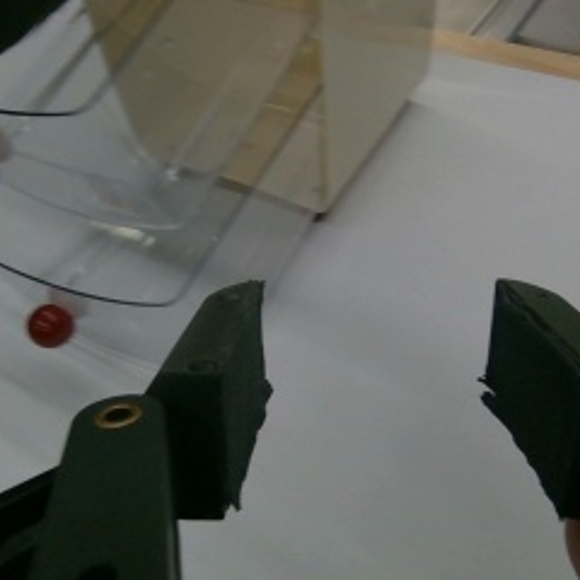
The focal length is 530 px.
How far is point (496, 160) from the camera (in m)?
0.318
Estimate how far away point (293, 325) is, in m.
0.239
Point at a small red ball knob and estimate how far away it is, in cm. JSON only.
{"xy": [49, 325], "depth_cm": 19.9}
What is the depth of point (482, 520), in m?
0.180
